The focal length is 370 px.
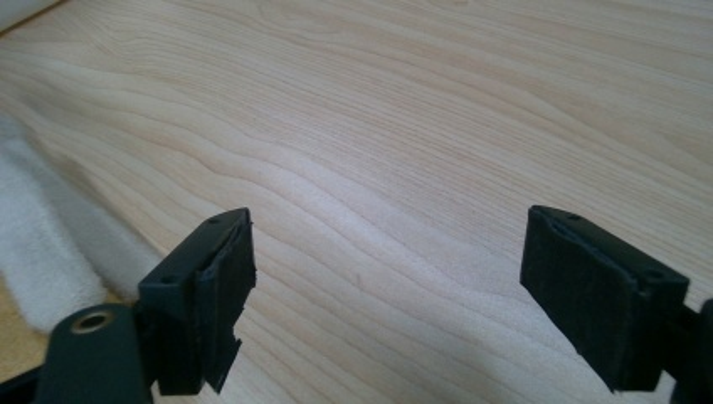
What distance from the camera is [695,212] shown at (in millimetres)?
147

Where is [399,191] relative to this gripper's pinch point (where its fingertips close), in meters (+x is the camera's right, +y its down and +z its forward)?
(0.011, -0.011, 0.057)

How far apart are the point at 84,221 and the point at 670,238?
259 millimetres

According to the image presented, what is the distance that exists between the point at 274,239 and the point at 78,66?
219 mm

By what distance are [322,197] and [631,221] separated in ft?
0.431

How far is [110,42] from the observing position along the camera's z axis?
0.270 metres

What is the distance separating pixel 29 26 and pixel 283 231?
312 millimetres

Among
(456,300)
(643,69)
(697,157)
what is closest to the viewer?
(456,300)

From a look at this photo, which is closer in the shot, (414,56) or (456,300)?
(456,300)

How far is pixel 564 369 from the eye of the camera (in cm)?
12.3

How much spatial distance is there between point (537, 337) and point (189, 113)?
0.209 m

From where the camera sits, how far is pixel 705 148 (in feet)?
0.532

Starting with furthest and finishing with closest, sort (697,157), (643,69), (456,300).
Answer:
(643,69) → (697,157) → (456,300)

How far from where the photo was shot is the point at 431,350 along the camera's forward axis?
13.1 cm

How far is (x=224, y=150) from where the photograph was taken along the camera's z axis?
0.636 ft

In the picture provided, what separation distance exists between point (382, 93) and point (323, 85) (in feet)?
0.119

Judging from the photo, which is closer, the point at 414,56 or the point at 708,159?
the point at 708,159

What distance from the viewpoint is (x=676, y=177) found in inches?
6.16

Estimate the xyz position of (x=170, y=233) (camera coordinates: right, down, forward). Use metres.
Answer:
(-0.086, 0.015, 0.169)

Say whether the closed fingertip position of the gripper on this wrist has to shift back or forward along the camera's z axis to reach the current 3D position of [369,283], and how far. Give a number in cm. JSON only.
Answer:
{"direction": "forward", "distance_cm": 3.4}

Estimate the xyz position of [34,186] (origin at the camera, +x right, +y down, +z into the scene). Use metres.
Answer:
(-0.142, -0.007, 0.160)

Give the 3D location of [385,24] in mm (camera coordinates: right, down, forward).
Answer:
(20, -117, 241)

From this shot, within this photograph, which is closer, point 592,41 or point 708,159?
point 708,159

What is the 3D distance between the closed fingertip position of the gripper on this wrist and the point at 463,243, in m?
0.054

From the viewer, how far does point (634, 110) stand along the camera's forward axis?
0.179m

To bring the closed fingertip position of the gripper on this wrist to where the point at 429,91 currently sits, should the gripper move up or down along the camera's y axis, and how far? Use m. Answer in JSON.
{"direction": "up", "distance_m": 0.067}

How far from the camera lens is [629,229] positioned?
0.148 meters
